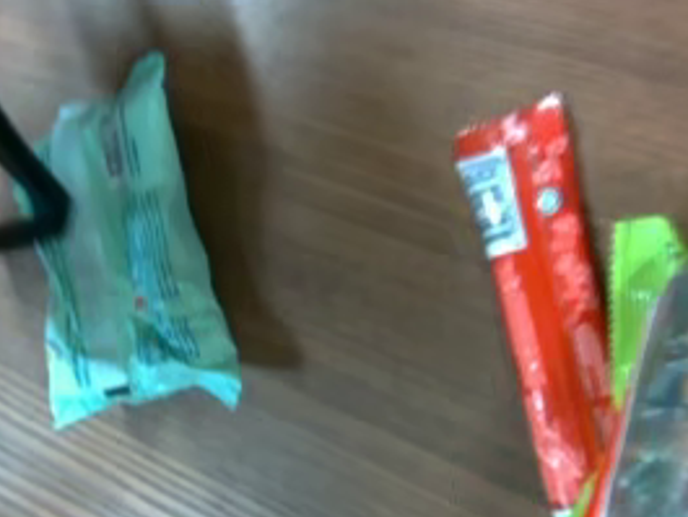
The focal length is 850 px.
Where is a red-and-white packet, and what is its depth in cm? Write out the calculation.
Pixel: (517, 159)
Edges: (505, 315), (598, 291)
Apparent size = √((598 − 505)² + (315 − 291)²) = 96 px
Actual size ≈ 2.9 cm
Depth = focal length × actual size ÷ apparent size = 850 × 2.9 ÷ 96 = 25.7 cm
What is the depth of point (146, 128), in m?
0.30
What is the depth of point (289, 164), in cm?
30.0
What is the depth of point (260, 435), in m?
0.32
